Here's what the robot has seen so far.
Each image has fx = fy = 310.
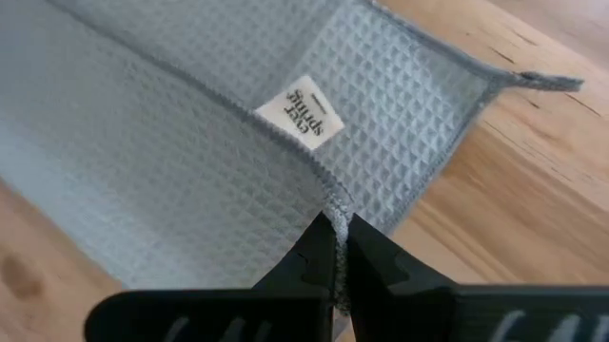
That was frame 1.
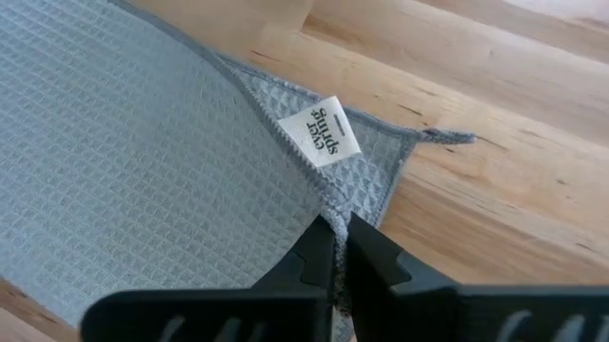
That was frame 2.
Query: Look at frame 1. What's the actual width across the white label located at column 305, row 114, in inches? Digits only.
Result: 1.1
